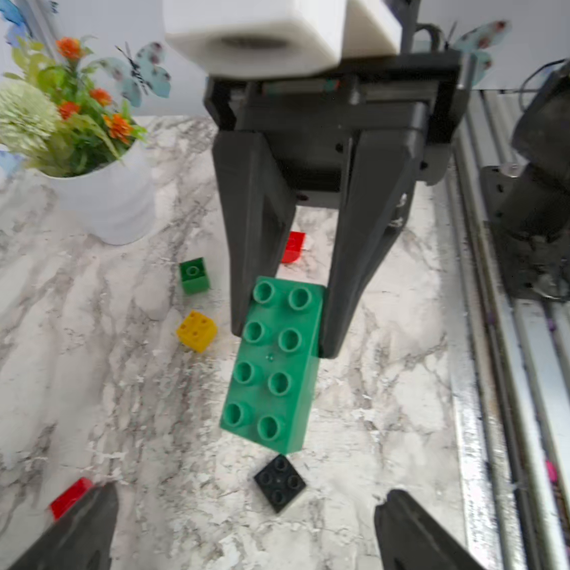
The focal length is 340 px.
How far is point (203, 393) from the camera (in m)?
0.340
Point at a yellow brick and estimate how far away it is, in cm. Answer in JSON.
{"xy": [196, 330], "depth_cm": 35.6}
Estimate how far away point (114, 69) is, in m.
0.648
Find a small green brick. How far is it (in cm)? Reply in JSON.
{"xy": [193, 276], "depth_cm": 39.6}
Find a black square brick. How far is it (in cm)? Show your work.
Position in the image: (278, 483)
Edge pixels: (264, 495), (296, 470)
Size in pixels = √((296 − 264)² + (495 − 470)²) = 41 px
Actual size ≈ 3.3 cm
Distance = focal length × actual size / size in pixels = 340 × 3.3 / 41 = 27.4 cm
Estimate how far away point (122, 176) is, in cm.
39.1
